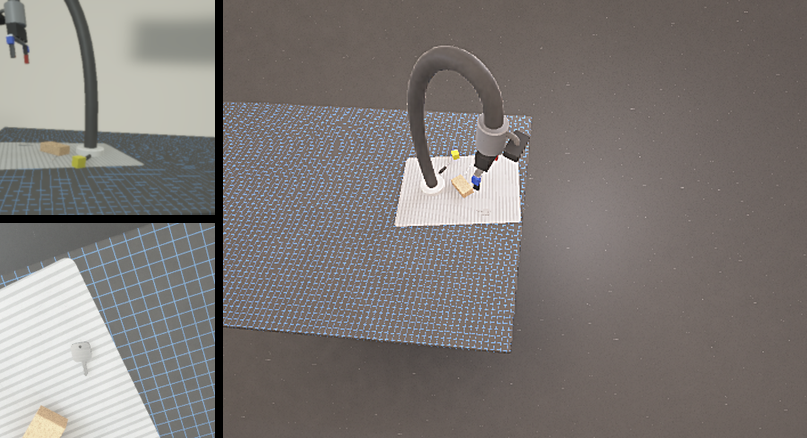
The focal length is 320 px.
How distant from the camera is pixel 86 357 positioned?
0.447m

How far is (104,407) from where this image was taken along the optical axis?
1.539 ft

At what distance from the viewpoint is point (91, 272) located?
1.383 feet

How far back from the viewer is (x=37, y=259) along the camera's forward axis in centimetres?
113.1

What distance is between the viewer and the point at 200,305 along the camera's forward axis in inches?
16.88

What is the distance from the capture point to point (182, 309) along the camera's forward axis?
43.0 cm

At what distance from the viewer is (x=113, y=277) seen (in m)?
0.423

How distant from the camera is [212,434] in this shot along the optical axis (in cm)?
47.6

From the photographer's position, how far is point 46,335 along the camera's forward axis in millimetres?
444
